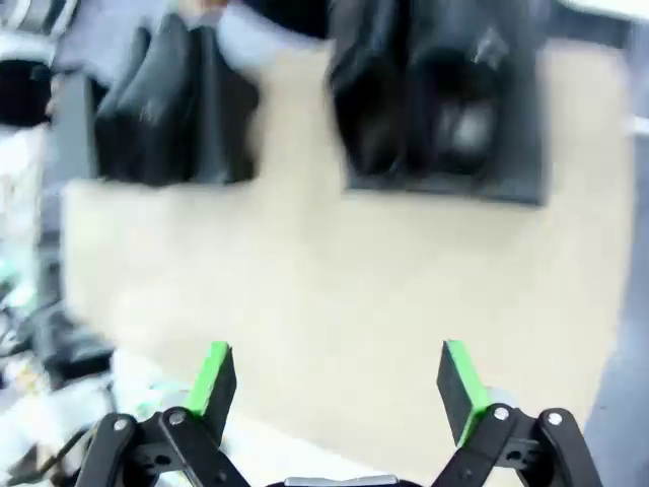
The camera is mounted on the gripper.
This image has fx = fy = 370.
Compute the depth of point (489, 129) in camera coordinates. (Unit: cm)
Close to 30.5 centimeters.
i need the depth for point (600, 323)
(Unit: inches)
Estimated at 12.7 inches.
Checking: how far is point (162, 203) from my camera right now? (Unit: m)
Estimated at 0.648 meters.
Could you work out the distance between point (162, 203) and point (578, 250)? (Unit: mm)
It comes to 671 millimeters.
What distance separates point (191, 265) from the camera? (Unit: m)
It's about 0.617 meters away.
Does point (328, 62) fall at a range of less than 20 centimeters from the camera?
No.
